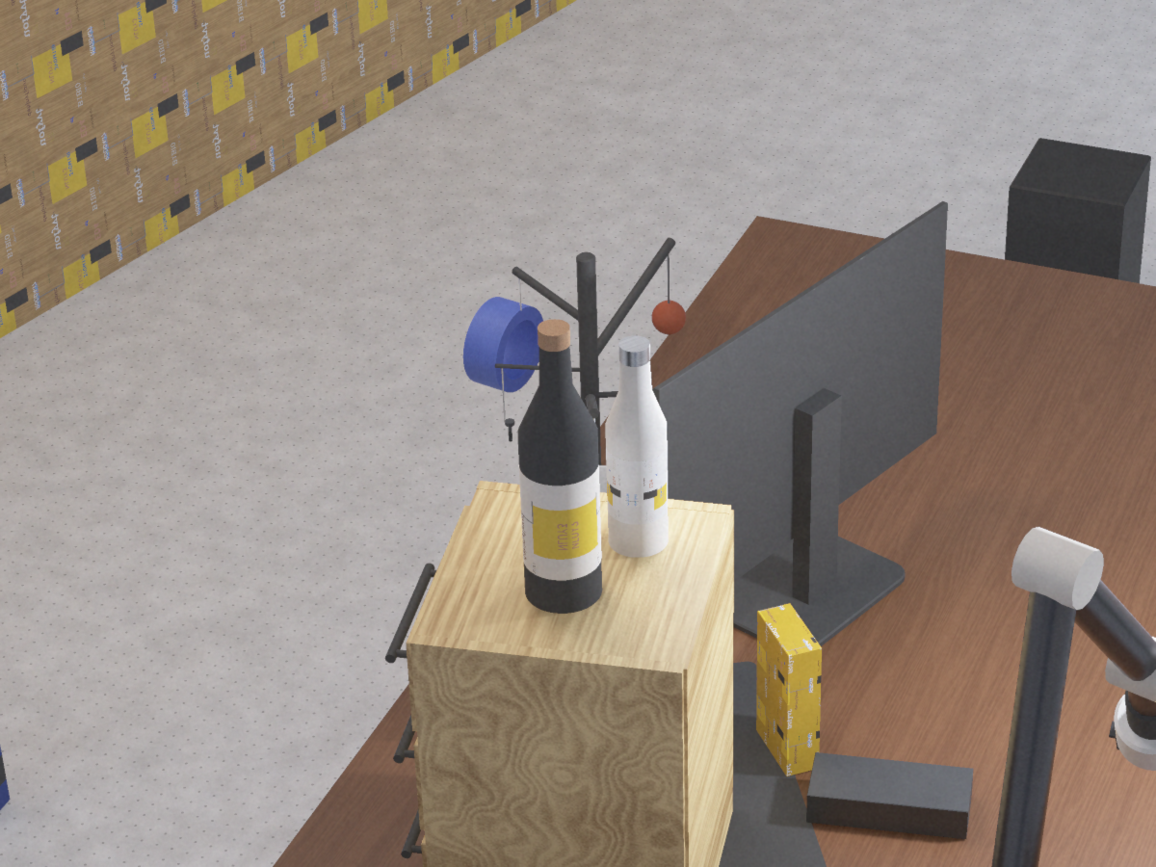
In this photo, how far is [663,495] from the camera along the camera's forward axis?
282.0 cm

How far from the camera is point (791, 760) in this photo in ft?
10.37

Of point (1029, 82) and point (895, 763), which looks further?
point (1029, 82)

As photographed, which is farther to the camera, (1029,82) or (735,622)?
(1029,82)

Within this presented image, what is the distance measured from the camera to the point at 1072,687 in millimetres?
3293

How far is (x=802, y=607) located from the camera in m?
3.42

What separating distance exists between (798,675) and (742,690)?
0.21 metres

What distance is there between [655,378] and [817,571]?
0.55 m

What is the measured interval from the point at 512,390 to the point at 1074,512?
721mm

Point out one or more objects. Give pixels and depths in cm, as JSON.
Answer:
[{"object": "box", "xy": [889, 795], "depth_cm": 308.2}]

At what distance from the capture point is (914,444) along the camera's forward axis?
3537mm

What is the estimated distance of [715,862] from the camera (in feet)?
9.92

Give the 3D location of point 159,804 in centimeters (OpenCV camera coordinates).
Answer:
(-64.0, 56.8, 437.4)

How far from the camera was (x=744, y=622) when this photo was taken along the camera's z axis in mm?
3396

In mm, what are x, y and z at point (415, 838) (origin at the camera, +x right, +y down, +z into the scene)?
(-170, 424, 2993)

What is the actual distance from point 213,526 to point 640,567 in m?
2.27

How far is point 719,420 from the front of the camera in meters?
3.17

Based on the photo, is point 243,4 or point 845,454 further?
point 243,4
